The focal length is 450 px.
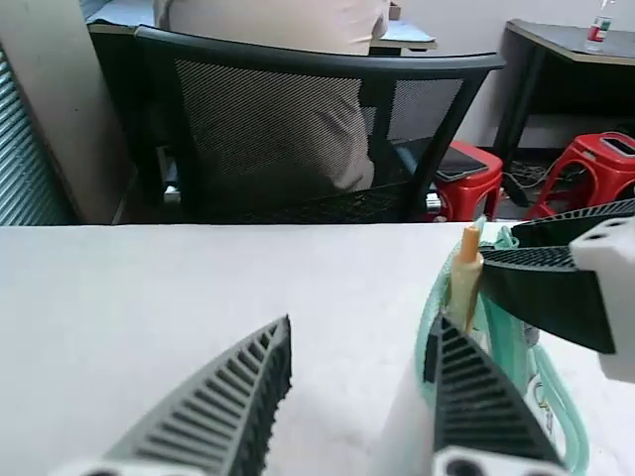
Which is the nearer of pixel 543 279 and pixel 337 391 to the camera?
pixel 543 279

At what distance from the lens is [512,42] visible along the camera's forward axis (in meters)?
2.142

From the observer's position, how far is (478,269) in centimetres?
17.2

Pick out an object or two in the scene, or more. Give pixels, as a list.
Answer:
- pen [465, 279]
- black mesh chair [299, 130]
- pouch [429, 317]

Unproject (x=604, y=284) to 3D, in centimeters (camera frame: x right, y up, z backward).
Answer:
(7.8, -1.2, -12.3)

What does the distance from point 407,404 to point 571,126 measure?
2.412m

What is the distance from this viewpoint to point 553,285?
5.52 inches

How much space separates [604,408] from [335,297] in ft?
0.752

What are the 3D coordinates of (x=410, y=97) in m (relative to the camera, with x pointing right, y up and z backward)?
(0.143, 0.225, -0.702)

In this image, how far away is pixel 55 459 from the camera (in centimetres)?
30.5

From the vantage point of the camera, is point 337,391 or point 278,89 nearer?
point 337,391

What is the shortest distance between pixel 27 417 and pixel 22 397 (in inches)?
0.84

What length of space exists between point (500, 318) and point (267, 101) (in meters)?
0.558

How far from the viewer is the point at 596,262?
0.412ft

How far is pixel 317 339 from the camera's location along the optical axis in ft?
1.262

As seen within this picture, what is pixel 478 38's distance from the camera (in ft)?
7.043

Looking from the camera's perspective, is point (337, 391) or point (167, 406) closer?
point (167, 406)

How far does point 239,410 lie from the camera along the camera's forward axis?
0.092m
